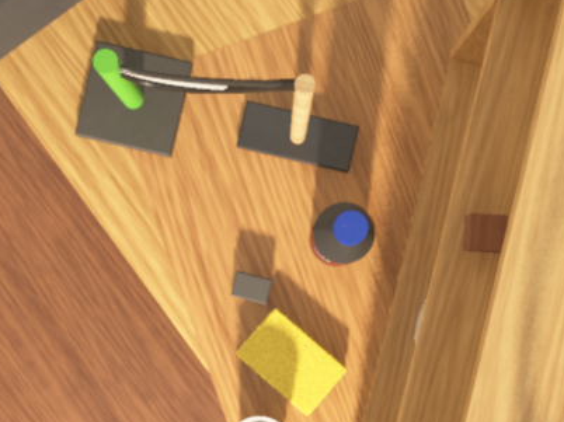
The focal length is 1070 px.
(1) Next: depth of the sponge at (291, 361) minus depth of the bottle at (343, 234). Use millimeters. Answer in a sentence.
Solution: The difference in camera distance, the sponge at (291, 361) minus the bottle at (343, 234), is 197 mm.
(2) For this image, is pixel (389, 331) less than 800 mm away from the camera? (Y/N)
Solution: N.
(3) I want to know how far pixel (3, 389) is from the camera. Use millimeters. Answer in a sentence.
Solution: From the look of it, pixel (3, 389) is 1890 mm from the camera.
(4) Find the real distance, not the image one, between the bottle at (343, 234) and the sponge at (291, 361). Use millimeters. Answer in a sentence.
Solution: distance from the bottle at (343, 234) to the sponge at (291, 361) is roughly 245 mm
